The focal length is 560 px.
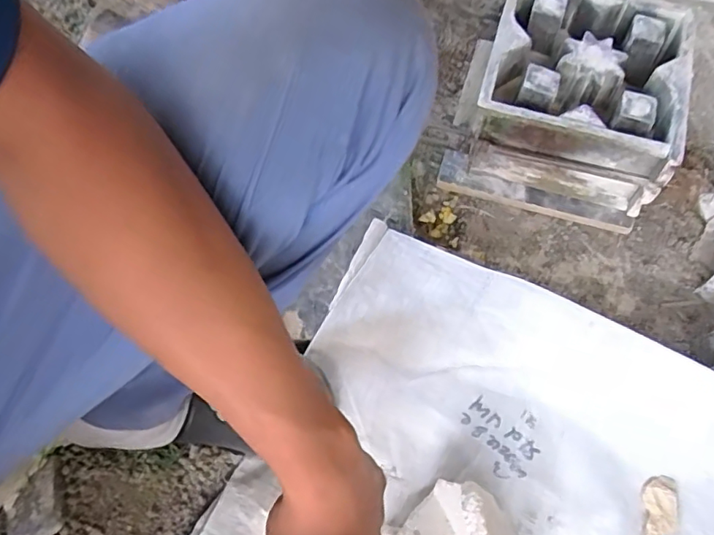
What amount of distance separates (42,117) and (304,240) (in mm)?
165

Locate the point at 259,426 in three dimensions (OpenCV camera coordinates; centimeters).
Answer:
(-5.5, 9.1, 31.8)

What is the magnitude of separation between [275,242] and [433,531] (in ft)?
1.132

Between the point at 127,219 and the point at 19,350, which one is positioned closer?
the point at 127,219

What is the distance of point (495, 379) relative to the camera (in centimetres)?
61.2

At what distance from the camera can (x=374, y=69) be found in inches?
12.22

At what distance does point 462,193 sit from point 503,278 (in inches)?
5.67

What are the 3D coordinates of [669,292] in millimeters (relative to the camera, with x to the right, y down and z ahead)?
(386, 30, 651)

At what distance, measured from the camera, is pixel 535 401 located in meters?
0.602

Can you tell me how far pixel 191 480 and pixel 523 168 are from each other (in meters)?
0.518

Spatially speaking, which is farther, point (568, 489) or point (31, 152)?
point (568, 489)

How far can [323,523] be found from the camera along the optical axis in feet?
1.118

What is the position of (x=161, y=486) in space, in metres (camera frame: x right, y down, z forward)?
(-0.197, 0.223, 0.573)

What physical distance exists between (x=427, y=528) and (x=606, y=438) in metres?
0.225

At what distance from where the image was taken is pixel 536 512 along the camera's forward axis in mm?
556

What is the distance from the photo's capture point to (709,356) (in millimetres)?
573

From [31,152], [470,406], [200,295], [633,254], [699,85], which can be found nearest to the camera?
[31,152]

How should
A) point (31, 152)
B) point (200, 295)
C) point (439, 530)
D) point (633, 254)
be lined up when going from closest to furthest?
point (31, 152) → point (200, 295) → point (439, 530) → point (633, 254)

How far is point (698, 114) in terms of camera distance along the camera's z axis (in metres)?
0.758

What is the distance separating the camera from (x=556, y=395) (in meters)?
0.598

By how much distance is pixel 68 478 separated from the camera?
0.569 meters

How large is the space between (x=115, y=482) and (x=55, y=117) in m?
0.435

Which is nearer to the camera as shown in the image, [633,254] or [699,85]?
[633,254]
